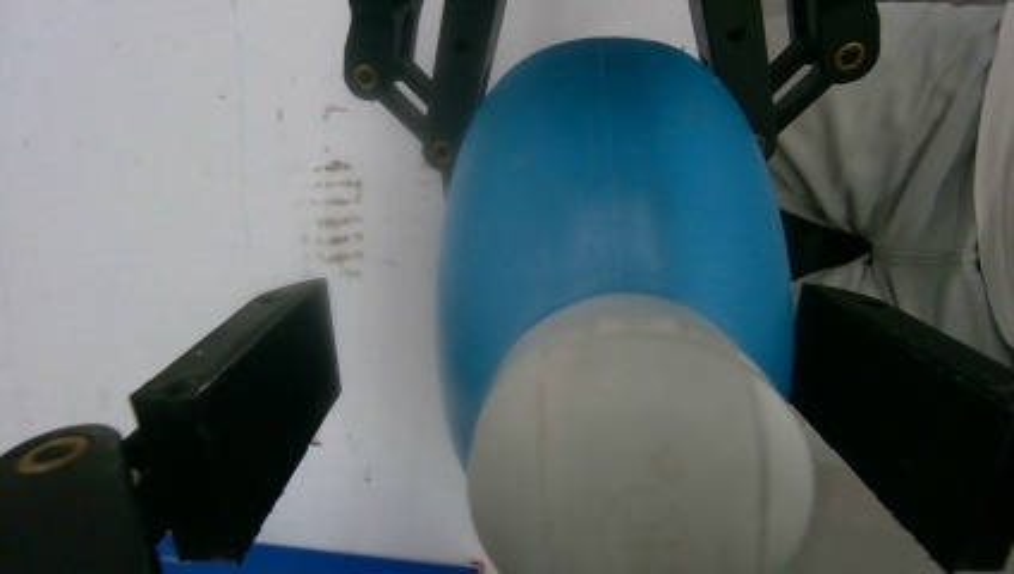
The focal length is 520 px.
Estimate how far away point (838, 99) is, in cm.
39.8
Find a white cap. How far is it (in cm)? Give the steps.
Position in the image: (642, 467)
Endpoints: (477, 434), (802, 434)
Apparent size = 802 - 477 = 325 px
True size ≈ 2.7 cm
Distance = focal length · true size / apparent size = 520 · 2.7 / 325 = 4.3 cm
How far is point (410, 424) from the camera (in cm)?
33.7
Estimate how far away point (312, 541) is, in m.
0.36
